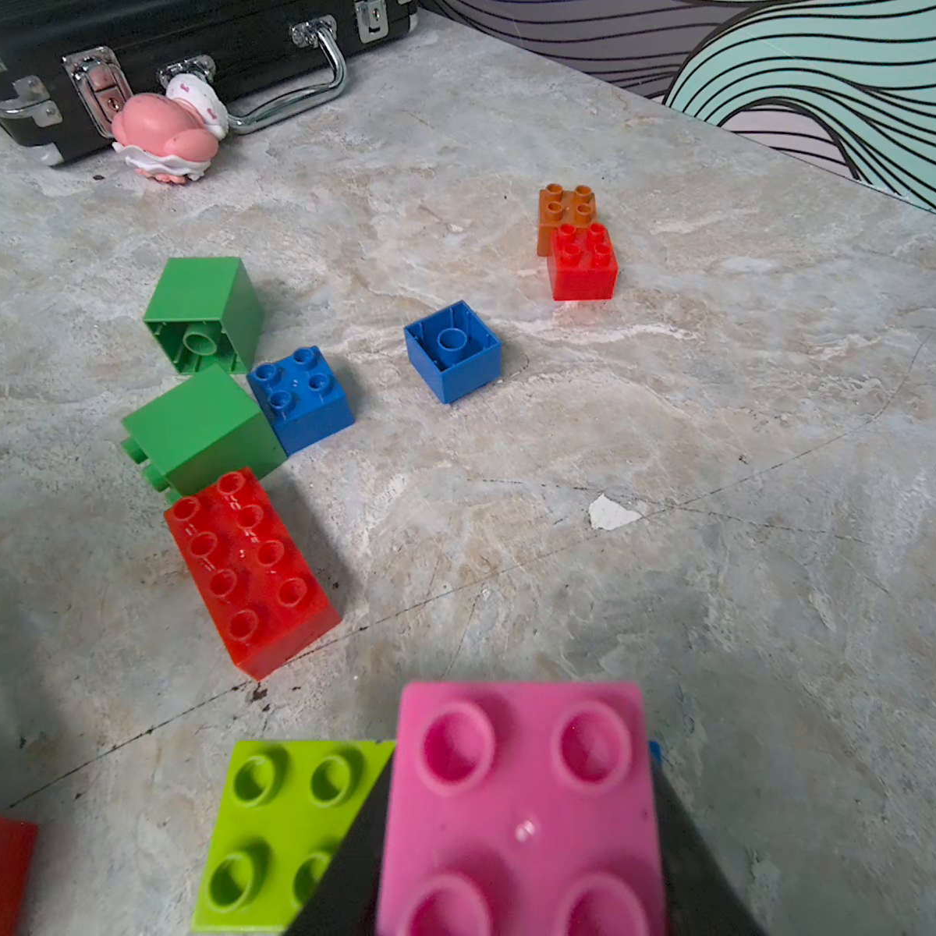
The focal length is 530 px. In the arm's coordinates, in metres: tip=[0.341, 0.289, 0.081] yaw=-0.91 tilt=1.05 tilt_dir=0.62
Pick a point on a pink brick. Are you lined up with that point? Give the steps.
Pink brick: pixel (525, 811)
Going straight down, the gripper lands at: (512, 762)
Error right in the image ≈ -0.001 m
Error up in the image ≈ -0.008 m
Image right, in the arm's axes = (cos(yaw), sin(yaw)) = (cos(-0.91), sin(-0.91)) = (0.614, -0.790)
Image up, in the arm's axes = (-sin(yaw), cos(yaw)) = (0.790, 0.614)
Move = error right × image right + error up × image up = -0.001 × (0.614, -0.790) + (-0.008) × (0.790, 0.614) = (-0.007, -0.004) m
New position = tip + move = (0.341, 0.289) + (-0.007, -0.004) = (0.334, 0.285) m
Length of the move = √((-0.007)² + (-0.004)²) = 0.008 m
Lined up (within 0.02 m)? 0.008 < 0.02, so yes
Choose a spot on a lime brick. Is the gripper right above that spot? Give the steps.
Lime brick: pixel (281, 826)
Going straight down, the gripper lands at: (512, 762)
Error right in the image ≈ -0.047 m
Error up in the image ≈ -0.009 m
Image right, in the arm's axes = (cos(yaw), sin(yaw)) = (cos(-0.91), sin(-0.91)) = (0.614, -0.790)
Image up, in the arm's axes = (-sin(yaw), cos(yaw)) = (0.790, 0.614)
Move = error right × image right + error up × image up = -0.047 × (0.614, -0.790) + (-0.009) × (0.790, 0.614) = (-0.036, 0.032) m
New position = tip + move = (0.341, 0.289) + (-0.036, 0.032) = (0.305, 0.321) m
Length of the move = √((-0.036)² + 0.032²) = 0.048 m
Lined up (within 0.02 m)? 0.048 ≥ 0.02, so no
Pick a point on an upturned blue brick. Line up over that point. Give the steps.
Upturned blue brick: pixel (453, 349)
Going straight down, the gripper lands at: (512, 762)
Error right in the image ≈ -0.022 m
Error up in the image ≈ 0.159 m
Image right, in the arm's axes = (cos(yaw), sin(yaw)) = (cos(-0.91), sin(-0.91)) = (0.614, -0.790)
Image up, in the arm's axes = (-sin(yaw), cos(yaw)) = (0.790, 0.614)
Move = error right × image right + error up × image up = -0.022 × (0.614, -0.790) + 0.159 × (0.790, 0.614) = (0.112, 0.115) m
New position = tip + move = (0.341, 0.289) + (0.112, 0.115) = (0.453, 0.404) m
Length of the move = √(0.112² + 0.115²) = 0.161 m
Lined up to begin with (within 0.02 m)? 0.161 ≥ 0.02, so no
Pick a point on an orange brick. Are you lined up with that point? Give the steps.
Orange brick: pixel (564, 208)
Going straight down, the gripper lands at: (512, 762)
Error right in the image ≈ 0.034 m
Error up in the image ≈ 0.266 m
Image right, in the arm's axes = (cos(yaw), sin(yaw)) = (cos(-0.91), sin(-0.91)) = (0.614, -0.790)
Image up, in the arm's axes = (-sin(yaw), cos(yaw)) = (0.790, 0.614)
Move = error right × image right + error up × image up = 0.034 × (0.614, -0.790) + 0.266 × (0.790, 0.614) = (0.231, 0.136) m
New position = tip + move = (0.341, 0.289) + (0.231, 0.136) = (0.572, 0.425) m
Length of the move = √(0.231² + 0.136²) = 0.268 m
Lined up (within 0.02 m)? 0.268 ≥ 0.02, so no
